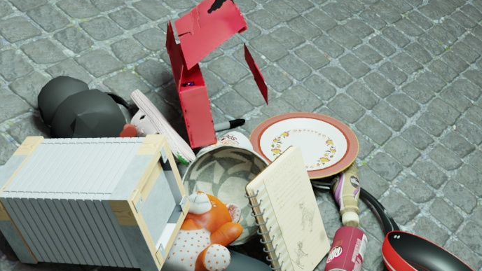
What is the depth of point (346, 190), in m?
1.282
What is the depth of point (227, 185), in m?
1.131
